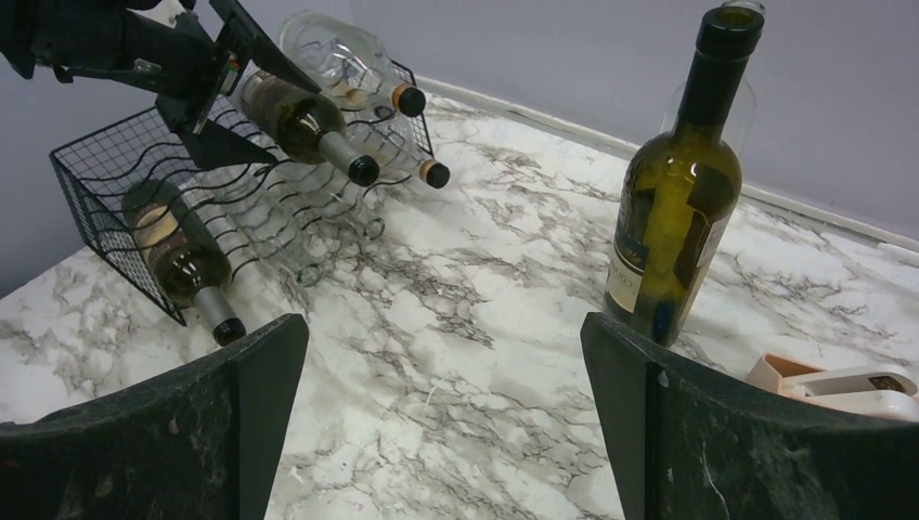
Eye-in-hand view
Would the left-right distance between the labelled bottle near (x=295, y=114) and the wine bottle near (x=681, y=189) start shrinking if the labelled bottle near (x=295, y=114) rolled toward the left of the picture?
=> No.
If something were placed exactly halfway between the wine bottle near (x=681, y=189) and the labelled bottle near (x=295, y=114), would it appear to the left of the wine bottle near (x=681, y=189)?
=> Yes.
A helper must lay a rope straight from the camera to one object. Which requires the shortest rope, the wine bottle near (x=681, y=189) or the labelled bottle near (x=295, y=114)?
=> The wine bottle.
